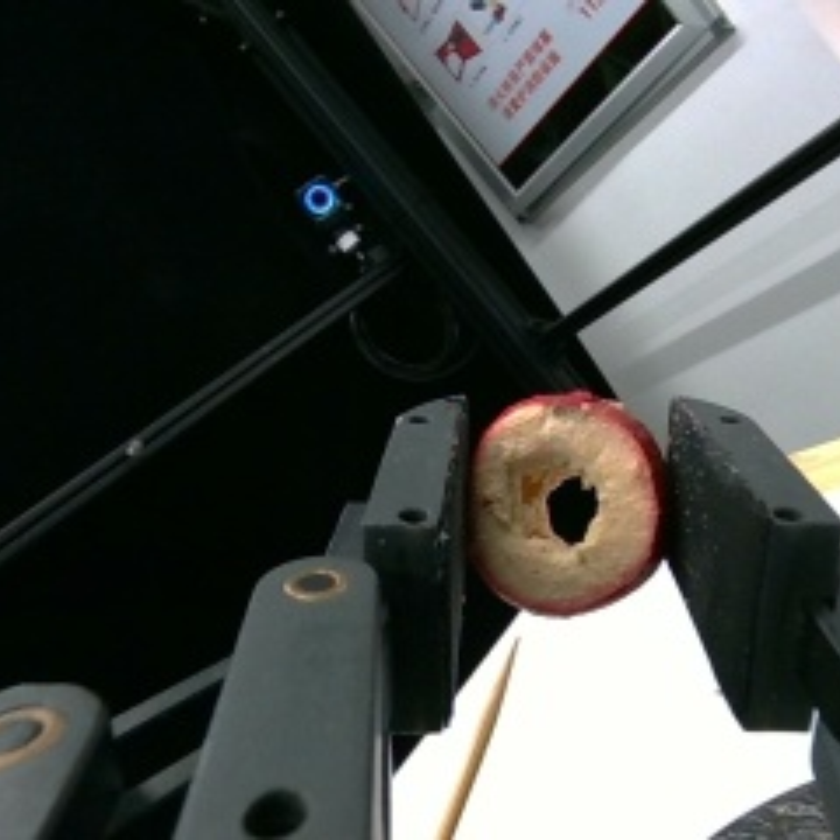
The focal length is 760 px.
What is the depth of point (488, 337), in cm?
164.1
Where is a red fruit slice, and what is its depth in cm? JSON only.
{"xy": [565, 558], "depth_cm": 10.6}
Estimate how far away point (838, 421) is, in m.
1.66
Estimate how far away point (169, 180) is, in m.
1.44
